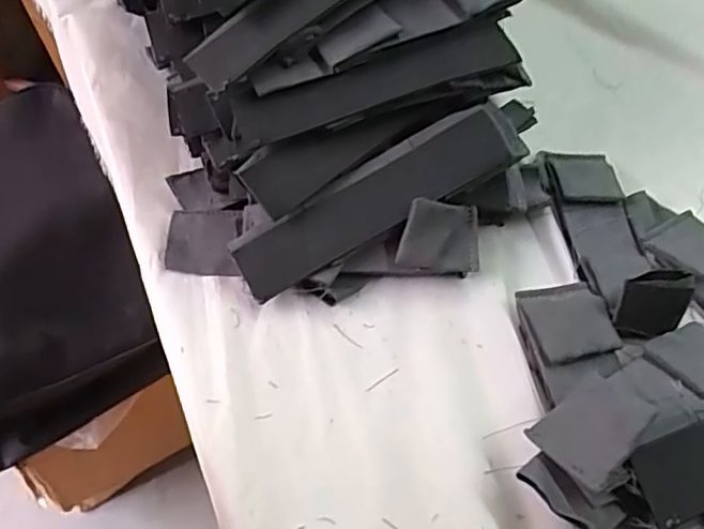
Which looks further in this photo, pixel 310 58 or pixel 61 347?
pixel 61 347

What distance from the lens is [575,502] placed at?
0.301 metres

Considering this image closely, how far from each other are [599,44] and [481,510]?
473 millimetres

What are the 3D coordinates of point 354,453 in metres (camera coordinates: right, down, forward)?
(0.001, 0.101, 0.336)

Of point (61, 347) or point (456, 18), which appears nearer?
point (456, 18)

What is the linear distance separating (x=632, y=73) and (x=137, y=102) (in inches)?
17.47

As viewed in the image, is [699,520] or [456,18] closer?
[699,520]

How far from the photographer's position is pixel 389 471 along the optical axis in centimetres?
33.0

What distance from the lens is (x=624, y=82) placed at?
566 millimetres

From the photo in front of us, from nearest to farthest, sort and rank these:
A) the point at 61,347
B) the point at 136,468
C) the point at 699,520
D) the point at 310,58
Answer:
the point at 699,520
the point at 310,58
the point at 61,347
the point at 136,468

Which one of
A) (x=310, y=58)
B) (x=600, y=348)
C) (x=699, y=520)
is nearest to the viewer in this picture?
(x=699, y=520)

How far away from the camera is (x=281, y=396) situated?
0.355 meters

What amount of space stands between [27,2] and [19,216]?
2.098ft

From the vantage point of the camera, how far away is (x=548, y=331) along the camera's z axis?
0.370 meters

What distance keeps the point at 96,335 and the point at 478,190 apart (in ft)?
1.810

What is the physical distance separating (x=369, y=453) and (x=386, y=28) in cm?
25.7

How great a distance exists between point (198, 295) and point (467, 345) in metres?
0.170

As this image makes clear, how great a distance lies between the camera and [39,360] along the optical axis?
731 millimetres

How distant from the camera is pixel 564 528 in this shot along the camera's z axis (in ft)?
1.023

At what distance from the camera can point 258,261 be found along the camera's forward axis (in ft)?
1.263

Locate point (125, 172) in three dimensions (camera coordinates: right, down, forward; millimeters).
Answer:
(-162, -65, 450)

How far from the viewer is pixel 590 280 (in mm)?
397

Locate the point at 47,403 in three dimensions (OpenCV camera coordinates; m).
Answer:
(-0.356, 0.162, 0.737)
